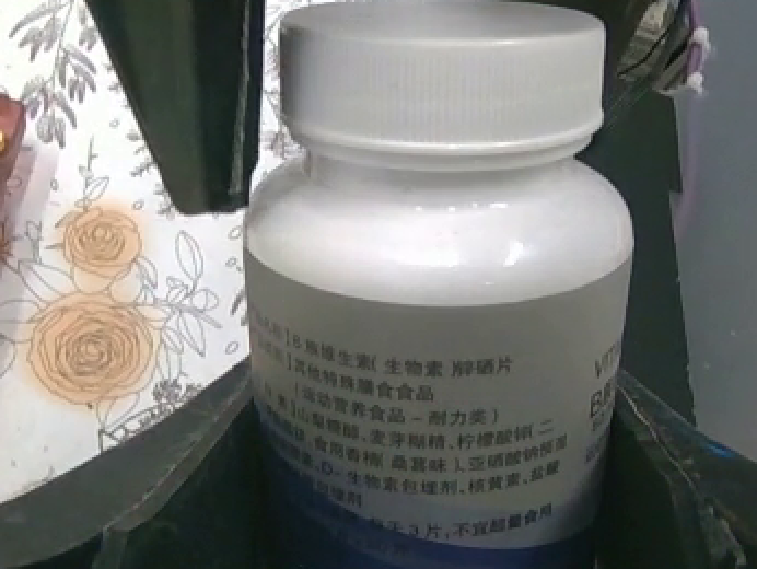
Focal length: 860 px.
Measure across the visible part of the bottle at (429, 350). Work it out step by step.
Real size ≈ 4.6 cm
Opposite edges: (252, 350), (620, 350)
Size in the image = 620 - 252 = 368 px
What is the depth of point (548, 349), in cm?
9.6
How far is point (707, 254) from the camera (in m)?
0.414
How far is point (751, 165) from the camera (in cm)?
45.9
